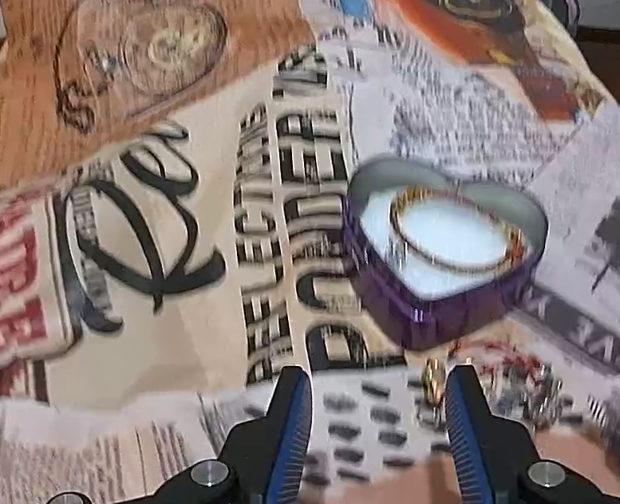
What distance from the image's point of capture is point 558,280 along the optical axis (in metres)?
0.230

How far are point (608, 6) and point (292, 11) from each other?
6.128 feet

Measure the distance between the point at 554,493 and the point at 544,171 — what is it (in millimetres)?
271

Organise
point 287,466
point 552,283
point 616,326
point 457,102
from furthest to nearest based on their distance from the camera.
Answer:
point 457,102 > point 552,283 > point 616,326 > point 287,466

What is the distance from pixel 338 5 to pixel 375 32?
0.121 metres

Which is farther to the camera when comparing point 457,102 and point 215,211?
point 457,102

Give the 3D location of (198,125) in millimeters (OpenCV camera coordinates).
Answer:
(-84, -93, 350)

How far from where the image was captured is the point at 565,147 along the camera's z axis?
1.026 ft

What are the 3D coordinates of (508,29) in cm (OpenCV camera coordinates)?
(26.5, -31.2, 58.8)

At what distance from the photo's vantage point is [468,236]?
226mm

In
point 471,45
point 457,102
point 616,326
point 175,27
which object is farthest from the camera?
point 471,45

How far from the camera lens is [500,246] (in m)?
0.221

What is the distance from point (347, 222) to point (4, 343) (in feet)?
0.618

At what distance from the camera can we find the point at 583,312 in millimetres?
215

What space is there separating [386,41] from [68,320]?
1.228 feet

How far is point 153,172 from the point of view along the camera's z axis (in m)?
0.309

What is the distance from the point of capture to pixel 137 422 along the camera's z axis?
0.603 ft

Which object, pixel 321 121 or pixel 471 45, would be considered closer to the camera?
pixel 321 121

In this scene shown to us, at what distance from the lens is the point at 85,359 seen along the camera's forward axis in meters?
0.219

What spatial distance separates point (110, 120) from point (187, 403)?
38.5 cm

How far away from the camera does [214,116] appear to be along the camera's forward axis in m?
0.353

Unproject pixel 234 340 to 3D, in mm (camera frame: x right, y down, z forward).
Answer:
(-35, 40, 222)

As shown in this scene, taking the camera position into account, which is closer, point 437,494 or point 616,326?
point 437,494
